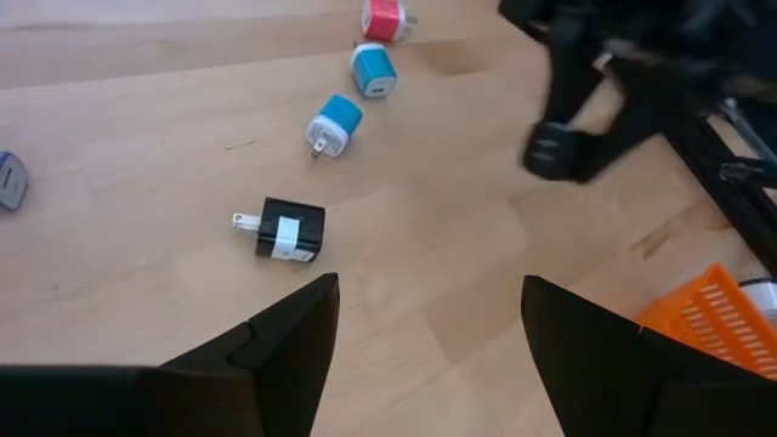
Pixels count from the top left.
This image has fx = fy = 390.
Measured left/right from the fingertips, the black-white charger at (282,231) sits 3.0 inches to the left.
Counting only the direction the gripper points, the black-white charger at (282,231) is ahead of the jaw tips by 5.0 inches.
